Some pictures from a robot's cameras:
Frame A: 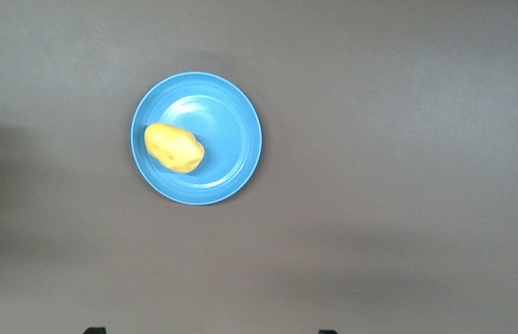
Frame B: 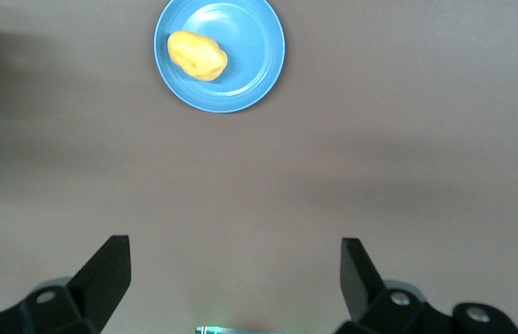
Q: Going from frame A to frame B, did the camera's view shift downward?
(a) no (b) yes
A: b
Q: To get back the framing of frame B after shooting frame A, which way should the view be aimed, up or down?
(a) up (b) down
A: b
